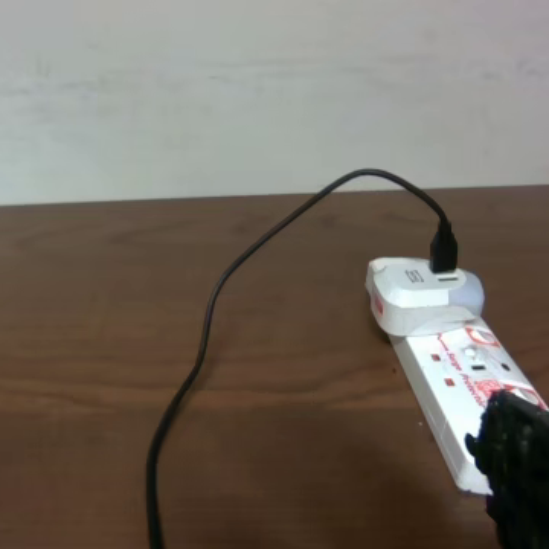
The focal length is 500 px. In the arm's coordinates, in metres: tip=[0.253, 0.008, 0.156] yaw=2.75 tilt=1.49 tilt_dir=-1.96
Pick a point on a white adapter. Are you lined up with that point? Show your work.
White adapter: at (455, 359)
Spot straight below the gripper: below the image
Offset right in the image ≈ 0.147 m
Offset up in the image ≈ 0.183 m
Image right, in the arm's axes = (cos(yaw), sin(yaw)) = (cos(2.75), sin(2.75)) = (-0.924, 0.382)
Image up, in the arm's axes = (-sin(yaw), cos(yaw)) = (-0.382, -0.924)
Move = offset right × image right + offset up × image up = 0.147 × (-0.924, 0.382) + 0.183 × (-0.382, -0.924) = (-0.206, -0.113) m
New position = tip + move = (0.253, 0.008) + (-0.206, -0.113) = (0.047, -0.105) m
Length of the move = √((-0.206)² + (-0.113)²) = 0.235 m
Lined up (within 0.02 m)? 0.235 ≥ 0.02, so no
